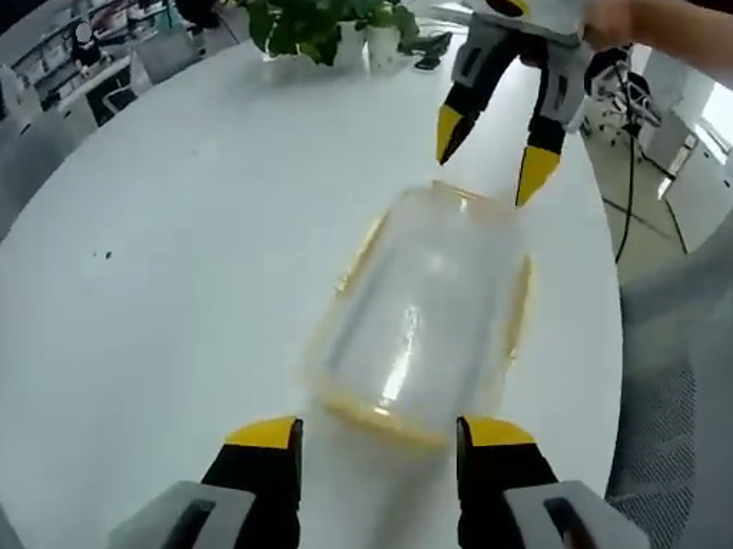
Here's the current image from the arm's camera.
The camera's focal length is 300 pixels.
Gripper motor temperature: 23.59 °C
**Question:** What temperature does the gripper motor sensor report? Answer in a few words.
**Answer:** 23.59 °C

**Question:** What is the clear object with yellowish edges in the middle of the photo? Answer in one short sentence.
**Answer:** It is a see-through plastic container.

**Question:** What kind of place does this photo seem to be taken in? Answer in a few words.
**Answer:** An office or workspace

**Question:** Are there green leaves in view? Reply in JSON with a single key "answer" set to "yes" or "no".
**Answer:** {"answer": "yes"}

**Question:** The white table at (x=159, y=246) is how far from the camera?
**Answer:** 29.3 centimeters

**Question:** For the spot at pixel (x=513, y=147) and the spot at pixel (x=434, y=42), whose distance to the camera is larger?
**Answer:** The spot at pixel (x=434, y=42)

